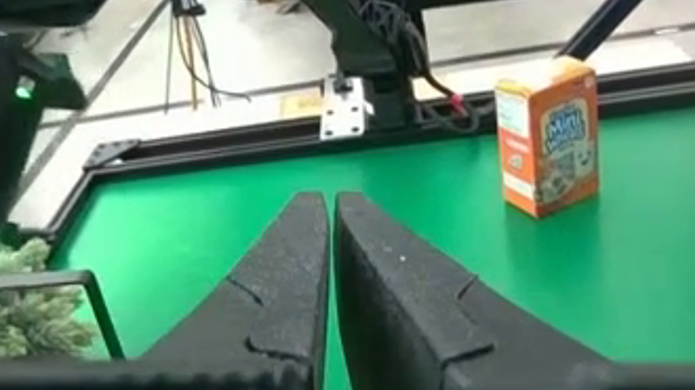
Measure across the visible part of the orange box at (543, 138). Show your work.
True span ≈ 8.3 cm
Edges: (500, 141), (597, 135)
Span in the image = sqrt((597 - 500)^2 + (141 - 135)^2) = 97 px
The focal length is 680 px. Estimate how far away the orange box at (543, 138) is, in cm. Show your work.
Distance from the camera = focal length * true span / span in the image = 680 * 8.3 / 97 = 58.2 cm
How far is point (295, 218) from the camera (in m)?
0.09
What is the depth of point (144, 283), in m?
0.63
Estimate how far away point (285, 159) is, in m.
0.79
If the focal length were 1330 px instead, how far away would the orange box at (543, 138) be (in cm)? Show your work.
Distance from the camera = focal length * true span / span in the image = 1330 * 8.3 / 97 = 113.8 cm
